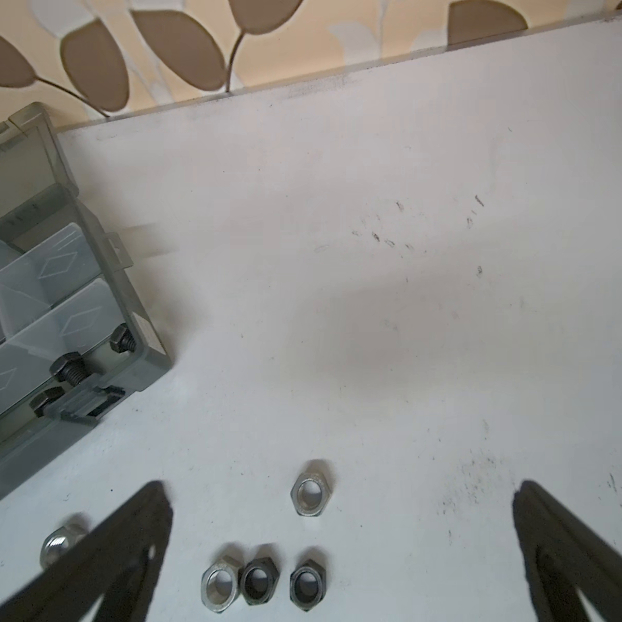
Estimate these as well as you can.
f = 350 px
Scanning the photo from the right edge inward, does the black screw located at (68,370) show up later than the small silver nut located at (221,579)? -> Yes.
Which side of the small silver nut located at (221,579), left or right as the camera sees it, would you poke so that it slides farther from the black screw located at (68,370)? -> Left.
